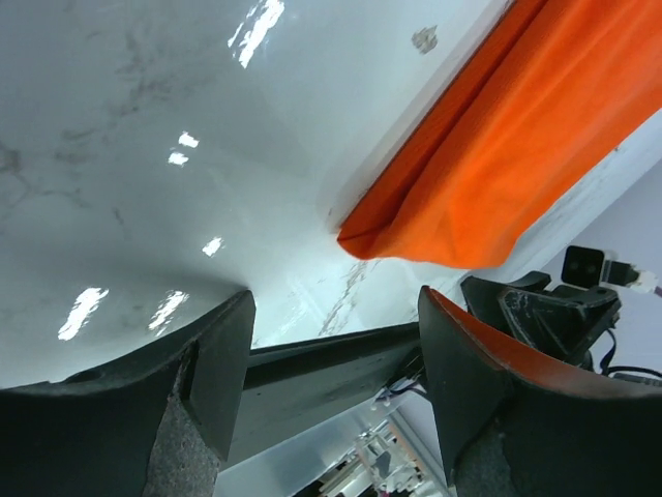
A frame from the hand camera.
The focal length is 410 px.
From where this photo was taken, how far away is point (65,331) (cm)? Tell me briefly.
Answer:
10.7 cm, roughly.
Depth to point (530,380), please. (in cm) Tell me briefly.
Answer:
About 7.1 cm.
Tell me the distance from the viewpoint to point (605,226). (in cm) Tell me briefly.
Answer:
Maybe 70.8 cm.
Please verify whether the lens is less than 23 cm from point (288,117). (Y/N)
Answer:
Y
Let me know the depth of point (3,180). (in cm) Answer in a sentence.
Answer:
It's about 7.1 cm away.
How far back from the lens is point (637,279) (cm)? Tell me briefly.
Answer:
38.5 cm.
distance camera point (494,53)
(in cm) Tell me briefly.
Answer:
12.4 cm, roughly.
